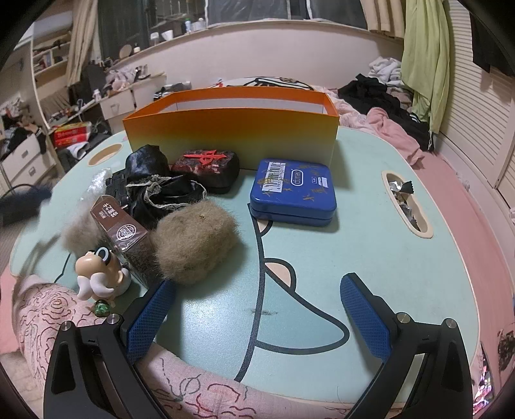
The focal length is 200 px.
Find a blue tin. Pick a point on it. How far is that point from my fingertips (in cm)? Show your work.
Where the fingertips would meet: pixel (258, 273), depth ≈ 12.9 cm
Blue tin: pixel (294, 190), depth ≈ 14.3 cm
Forward = object depth - fingertip depth = 14.3 - 12.9 = 1.4 cm
Right of the fingertips ≈ 2.7 cm
Down from the fingertips ≈ -5.7 cm
Straight-line distance = √(forward² + right² + down²) = √(1.4² + 2.7² + (-5.7)²) = 6.5 cm
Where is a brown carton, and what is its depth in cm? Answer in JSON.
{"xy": [124, 232], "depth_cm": 9.1}
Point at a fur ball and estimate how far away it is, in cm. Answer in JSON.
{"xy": [196, 242], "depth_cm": 10.3}
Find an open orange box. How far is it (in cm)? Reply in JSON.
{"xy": [232, 132], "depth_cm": 16.3}
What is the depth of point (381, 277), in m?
0.112
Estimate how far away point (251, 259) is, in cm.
12.8
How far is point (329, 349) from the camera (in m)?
0.085
